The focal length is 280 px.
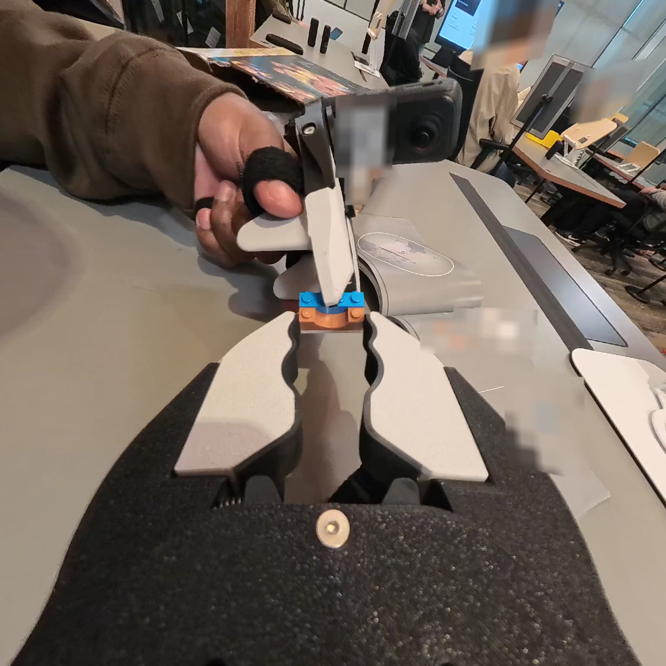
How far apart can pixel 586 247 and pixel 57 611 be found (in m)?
4.48

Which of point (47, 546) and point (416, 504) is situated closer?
point (416, 504)

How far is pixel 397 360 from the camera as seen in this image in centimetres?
9.7

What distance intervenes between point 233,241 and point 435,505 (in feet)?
0.62

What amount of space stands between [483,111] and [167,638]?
2.40m

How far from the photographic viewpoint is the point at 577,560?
0.165ft

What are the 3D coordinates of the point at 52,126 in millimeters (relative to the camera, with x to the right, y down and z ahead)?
(-205, -150, 204)

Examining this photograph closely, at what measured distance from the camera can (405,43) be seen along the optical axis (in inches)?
116.04

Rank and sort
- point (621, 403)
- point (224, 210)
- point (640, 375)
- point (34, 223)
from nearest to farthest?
1. point (224, 210)
2. point (34, 223)
3. point (621, 403)
4. point (640, 375)

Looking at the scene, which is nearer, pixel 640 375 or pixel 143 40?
pixel 143 40

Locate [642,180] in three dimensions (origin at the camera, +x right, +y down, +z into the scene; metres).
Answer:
(3.634, -1.783, 3.276)

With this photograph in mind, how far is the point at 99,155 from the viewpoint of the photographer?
8.39 inches

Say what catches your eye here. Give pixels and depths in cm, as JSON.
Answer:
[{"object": "table", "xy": [108, 324], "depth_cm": 17.8}]

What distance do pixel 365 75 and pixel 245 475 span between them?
2.17 m

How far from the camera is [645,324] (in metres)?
2.51

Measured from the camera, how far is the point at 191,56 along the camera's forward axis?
0.977 ft

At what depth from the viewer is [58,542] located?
116 millimetres

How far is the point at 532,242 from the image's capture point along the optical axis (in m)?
0.50
